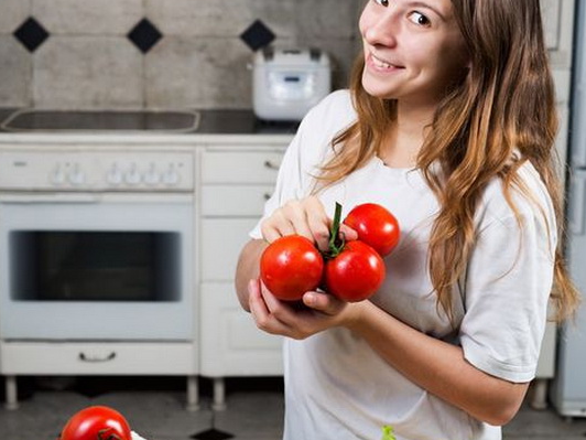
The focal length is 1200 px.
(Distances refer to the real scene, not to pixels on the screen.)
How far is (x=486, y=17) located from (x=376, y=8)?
0.13m

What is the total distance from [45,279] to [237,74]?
0.98 meters

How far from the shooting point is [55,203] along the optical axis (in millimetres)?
3521

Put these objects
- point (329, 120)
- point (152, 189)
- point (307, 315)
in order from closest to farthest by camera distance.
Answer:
1. point (307, 315)
2. point (329, 120)
3. point (152, 189)

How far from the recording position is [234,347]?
12.1 ft

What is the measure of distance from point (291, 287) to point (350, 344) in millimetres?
285

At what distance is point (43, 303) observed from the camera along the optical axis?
3.61 meters

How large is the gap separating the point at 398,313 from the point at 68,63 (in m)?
2.77

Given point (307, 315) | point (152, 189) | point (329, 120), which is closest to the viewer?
point (307, 315)

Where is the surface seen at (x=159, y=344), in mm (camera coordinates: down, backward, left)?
(379, -3662, 408)

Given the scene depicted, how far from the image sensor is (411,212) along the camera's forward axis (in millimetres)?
1466

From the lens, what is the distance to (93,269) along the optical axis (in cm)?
360

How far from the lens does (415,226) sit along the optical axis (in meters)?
1.46

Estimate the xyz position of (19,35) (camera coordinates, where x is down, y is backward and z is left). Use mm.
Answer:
(-614, -4006, 914)

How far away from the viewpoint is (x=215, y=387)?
3.74 m

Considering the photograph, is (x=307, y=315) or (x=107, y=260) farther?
(x=107, y=260)

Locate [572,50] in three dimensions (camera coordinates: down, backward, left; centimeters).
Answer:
(-49, -348, -80)

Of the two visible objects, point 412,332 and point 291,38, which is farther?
point 291,38

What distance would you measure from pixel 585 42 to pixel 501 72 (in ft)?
6.85

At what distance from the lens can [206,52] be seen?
4035 mm

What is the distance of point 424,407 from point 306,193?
0.31 m

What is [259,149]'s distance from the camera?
3532 mm

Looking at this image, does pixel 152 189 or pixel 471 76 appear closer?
pixel 471 76
